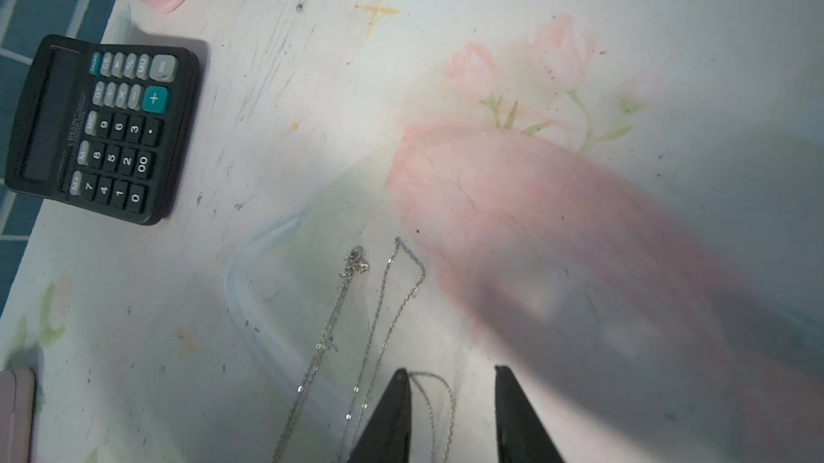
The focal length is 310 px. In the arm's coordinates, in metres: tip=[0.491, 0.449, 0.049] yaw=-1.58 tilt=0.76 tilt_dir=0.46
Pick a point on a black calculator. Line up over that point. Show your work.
Black calculator: pixel (104, 129)
Spot straight below the gripper: (475, 357)
Gap right in the image ≈ -0.268 m
Gap up in the image ≈ 0.123 m
Image right, in the arm's axes = (cos(yaw), sin(yaw)) = (cos(-1.58), sin(-1.58)) = (-0.009, -1.000)
Image up, in the arm's axes = (-sin(yaw), cos(yaw)) = (1.000, -0.009)
Move = gap right * image right + gap up * image up = -0.268 * (-0.009, -1.000) + 0.123 * (1.000, -0.009) = (0.125, 0.267) m
New position = tip + move = (0.491, 0.449) + (0.125, 0.267) = (0.616, 0.716) m
Length of the move = sqrt(0.125^2 + 0.267^2) = 0.295 m
Lined up already (within 0.02 m)? 0.295 >= 0.02, so no
